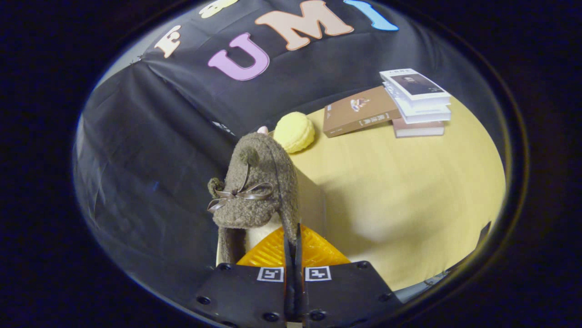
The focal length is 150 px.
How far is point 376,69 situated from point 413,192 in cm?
67.6

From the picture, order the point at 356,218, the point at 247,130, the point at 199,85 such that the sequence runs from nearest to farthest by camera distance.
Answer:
the point at 356,218 → the point at 199,85 → the point at 247,130

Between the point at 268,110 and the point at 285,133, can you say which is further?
the point at 268,110

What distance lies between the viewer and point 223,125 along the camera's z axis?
91.4 cm

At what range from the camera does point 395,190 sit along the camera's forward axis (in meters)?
0.30

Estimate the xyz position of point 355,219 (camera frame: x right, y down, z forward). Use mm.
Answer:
(148, 140, 325)

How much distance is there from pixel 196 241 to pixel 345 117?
0.86 meters

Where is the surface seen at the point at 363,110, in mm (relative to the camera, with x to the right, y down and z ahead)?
(219, -219, 411)

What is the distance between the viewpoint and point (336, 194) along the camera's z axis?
1.281 feet

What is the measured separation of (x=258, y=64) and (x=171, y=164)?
71.0 cm

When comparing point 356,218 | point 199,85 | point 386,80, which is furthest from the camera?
point 199,85

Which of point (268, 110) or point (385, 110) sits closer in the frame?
point (385, 110)

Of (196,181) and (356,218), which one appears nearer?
(356,218)

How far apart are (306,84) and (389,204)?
0.72 m

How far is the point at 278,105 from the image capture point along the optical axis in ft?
2.61

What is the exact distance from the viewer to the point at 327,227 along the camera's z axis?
356 mm

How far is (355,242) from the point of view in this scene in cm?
29.9

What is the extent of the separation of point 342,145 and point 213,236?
74.6cm

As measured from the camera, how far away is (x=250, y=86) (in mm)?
673

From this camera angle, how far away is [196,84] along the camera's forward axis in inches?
24.06

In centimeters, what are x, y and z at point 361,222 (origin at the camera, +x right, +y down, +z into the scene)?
(15.9, 14.6, 31.3)

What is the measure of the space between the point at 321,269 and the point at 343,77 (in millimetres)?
823

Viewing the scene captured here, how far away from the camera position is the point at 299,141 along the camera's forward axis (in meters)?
0.49
